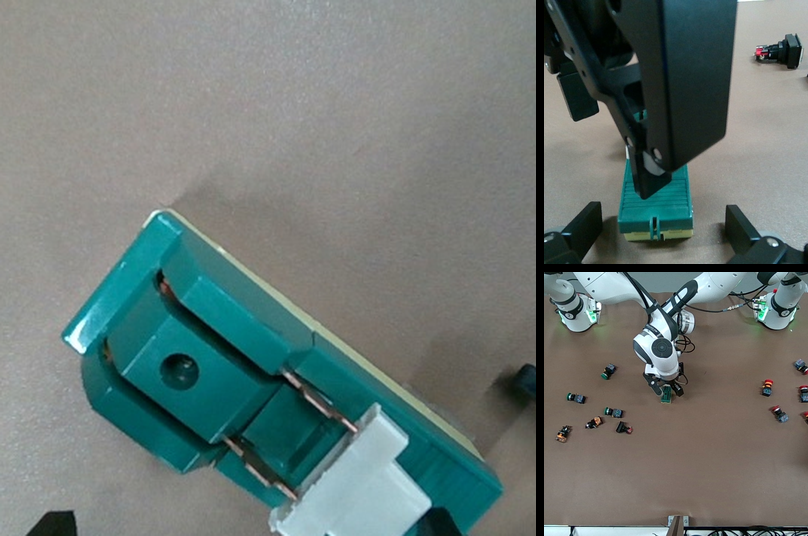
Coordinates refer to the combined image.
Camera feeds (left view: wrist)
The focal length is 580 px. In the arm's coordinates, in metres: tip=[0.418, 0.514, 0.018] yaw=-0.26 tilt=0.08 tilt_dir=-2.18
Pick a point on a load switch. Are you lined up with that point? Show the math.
Load switch: pixel (254, 396)
Where the gripper would land: (253, 489)
Error right in the picture ≈ 0.004 m
Error up in the picture ≈ 0.046 m
Picture right, in the arm's axes = (cos(yaw), sin(yaw)) = (cos(-0.26), sin(-0.26)) = (0.966, -0.257)
Picture up, in the arm's axes = (-sin(yaw), cos(yaw)) = (0.257, 0.966)
Move = error right × picture right + error up × picture up = 0.004 × (0.966, -0.257) + 0.046 × (0.257, 0.966) = (0.016, 0.043) m
Target = tip + move = (0.418, 0.514) + (0.016, 0.043) = (0.434, 0.557) m
Length of the move = √(0.016² + 0.043²) = 0.046 m
Lined up (within 0.02 m)? 0.046 ≥ 0.02, so no
